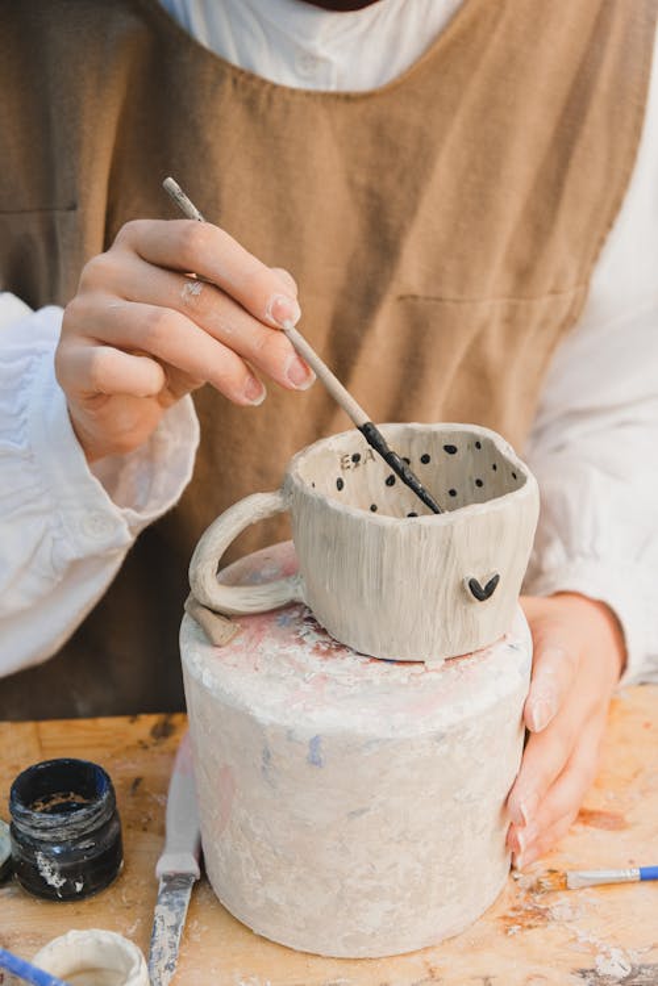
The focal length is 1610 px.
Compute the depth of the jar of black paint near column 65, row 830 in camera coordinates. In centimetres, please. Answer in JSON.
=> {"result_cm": 62.2}
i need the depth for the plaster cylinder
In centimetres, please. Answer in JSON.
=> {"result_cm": 58.8}
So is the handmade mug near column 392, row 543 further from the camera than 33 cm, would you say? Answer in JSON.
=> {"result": true}
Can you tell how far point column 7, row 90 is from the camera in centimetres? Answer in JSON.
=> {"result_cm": 77.5}
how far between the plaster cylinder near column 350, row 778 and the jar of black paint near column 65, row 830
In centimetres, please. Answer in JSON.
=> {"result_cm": 11.8}
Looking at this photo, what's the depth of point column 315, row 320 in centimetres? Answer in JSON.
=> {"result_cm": 80.2}
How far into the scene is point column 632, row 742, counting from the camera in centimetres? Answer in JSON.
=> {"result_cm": 73.8}
